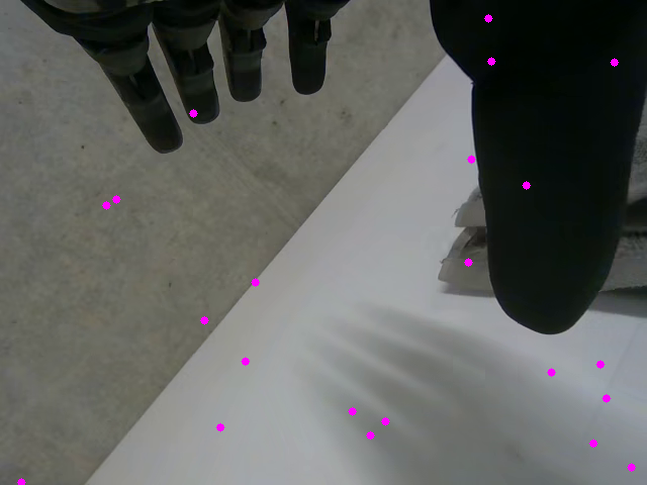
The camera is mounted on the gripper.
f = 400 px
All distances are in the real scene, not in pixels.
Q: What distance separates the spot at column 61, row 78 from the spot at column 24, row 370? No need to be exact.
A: 398 mm.
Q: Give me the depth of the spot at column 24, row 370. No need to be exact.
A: 529 mm.
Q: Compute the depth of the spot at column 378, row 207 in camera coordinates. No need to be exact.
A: 508 mm.
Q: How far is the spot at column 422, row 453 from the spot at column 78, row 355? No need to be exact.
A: 524 mm.
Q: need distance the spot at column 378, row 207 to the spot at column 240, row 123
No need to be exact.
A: 287 mm.
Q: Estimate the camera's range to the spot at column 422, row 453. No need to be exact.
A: 223 mm.
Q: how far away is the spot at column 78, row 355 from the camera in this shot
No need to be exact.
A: 556 mm.
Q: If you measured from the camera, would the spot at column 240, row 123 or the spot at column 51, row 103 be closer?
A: The spot at column 51, row 103.
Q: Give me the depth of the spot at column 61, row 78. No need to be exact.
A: 533 mm.
